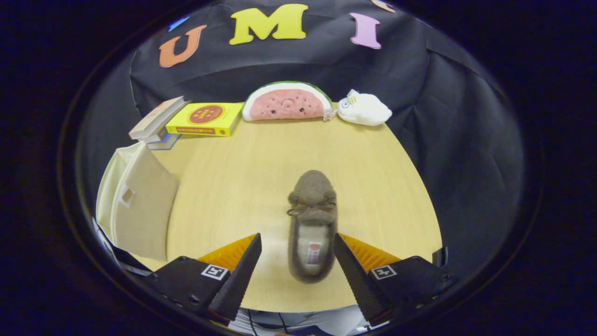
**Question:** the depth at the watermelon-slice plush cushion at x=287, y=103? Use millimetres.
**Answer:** About 431 millimetres.

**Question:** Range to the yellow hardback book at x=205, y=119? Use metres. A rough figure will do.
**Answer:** About 0.40 metres.

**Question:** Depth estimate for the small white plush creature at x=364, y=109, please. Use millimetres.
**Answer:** About 437 millimetres.

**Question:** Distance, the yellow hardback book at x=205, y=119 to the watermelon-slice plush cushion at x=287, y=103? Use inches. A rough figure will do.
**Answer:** About 11 inches.

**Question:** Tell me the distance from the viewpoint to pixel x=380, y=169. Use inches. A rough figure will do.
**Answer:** About 15 inches.

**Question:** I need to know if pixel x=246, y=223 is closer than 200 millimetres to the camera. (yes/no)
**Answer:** No.

